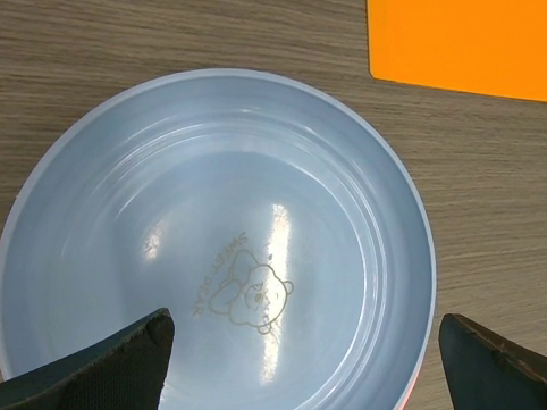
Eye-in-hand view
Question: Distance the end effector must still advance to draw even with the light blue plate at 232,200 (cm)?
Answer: 8.2 cm

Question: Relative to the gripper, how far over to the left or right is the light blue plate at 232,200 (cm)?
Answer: 3.9 cm to the left

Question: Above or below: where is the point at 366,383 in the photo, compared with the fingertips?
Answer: below

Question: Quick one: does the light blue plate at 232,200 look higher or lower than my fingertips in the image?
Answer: higher

